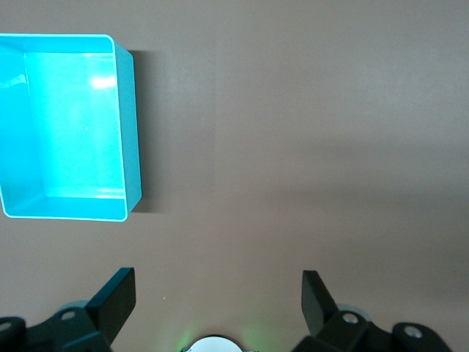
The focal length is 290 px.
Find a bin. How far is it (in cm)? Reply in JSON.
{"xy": [127, 125], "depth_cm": 53.6}
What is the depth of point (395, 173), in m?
0.587
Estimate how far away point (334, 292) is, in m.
0.654
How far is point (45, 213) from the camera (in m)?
0.550
